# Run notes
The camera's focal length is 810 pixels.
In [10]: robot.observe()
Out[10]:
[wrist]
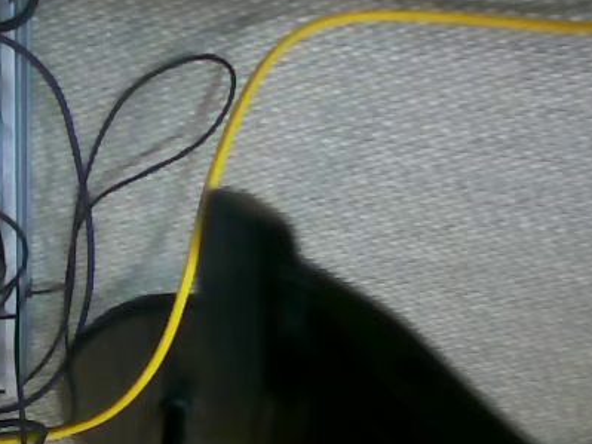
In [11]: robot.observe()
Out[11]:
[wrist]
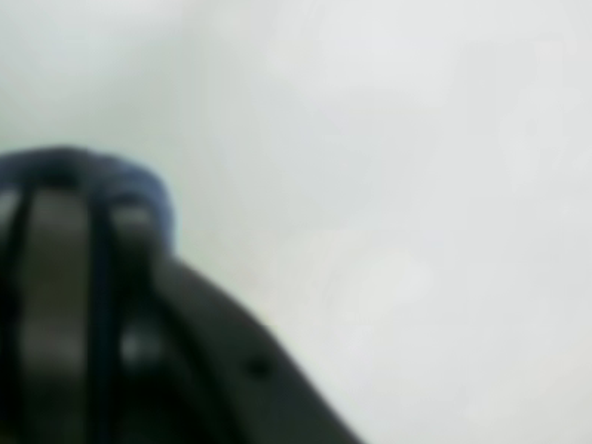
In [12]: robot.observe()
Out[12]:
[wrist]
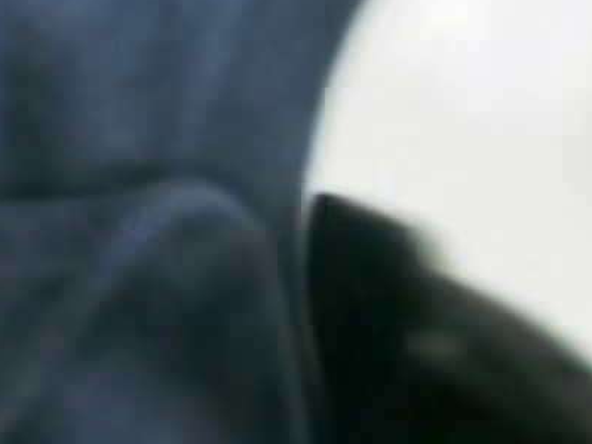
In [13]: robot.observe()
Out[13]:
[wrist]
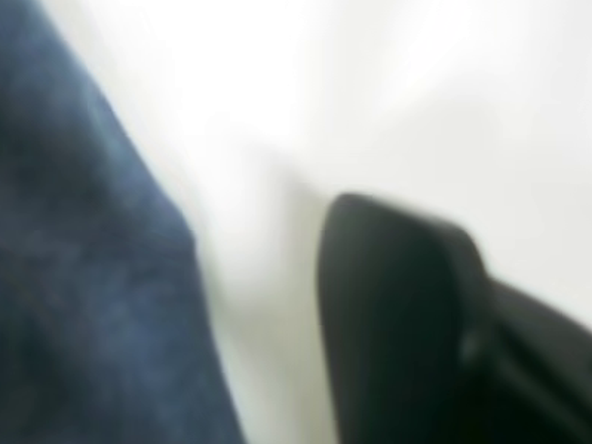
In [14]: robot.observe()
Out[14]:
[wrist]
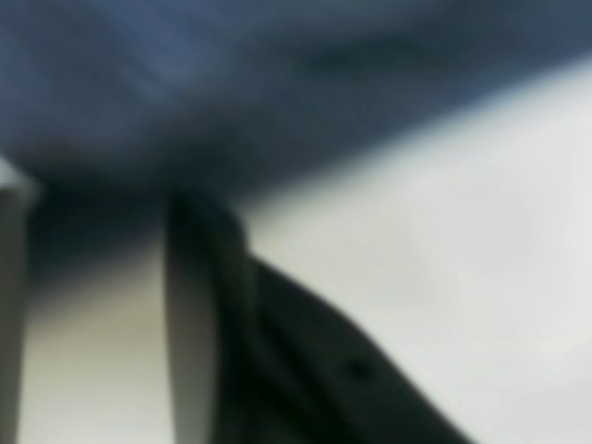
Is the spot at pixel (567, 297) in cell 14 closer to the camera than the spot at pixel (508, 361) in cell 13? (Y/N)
N
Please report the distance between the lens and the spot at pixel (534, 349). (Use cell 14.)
17.6 cm
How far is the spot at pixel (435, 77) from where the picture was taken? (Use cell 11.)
20.8 cm
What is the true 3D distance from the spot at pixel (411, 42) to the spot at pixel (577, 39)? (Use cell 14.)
3.4 cm
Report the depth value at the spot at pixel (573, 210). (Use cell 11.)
22.3 cm
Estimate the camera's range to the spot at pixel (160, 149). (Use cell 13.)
16.3 cm
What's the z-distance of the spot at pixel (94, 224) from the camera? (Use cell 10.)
66.4 cm
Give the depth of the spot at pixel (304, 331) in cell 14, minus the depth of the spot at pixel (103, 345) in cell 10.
-61.5 cm
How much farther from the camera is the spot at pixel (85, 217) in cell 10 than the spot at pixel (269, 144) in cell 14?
49.1 cm
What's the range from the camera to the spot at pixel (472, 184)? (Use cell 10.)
68.3 cm
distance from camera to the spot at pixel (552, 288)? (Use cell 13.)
15.9 cm
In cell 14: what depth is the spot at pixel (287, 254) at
17.1 cm
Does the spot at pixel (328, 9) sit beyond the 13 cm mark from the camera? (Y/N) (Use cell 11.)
Y
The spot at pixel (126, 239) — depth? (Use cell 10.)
67.2 cm
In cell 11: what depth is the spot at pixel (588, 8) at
21.2 cm
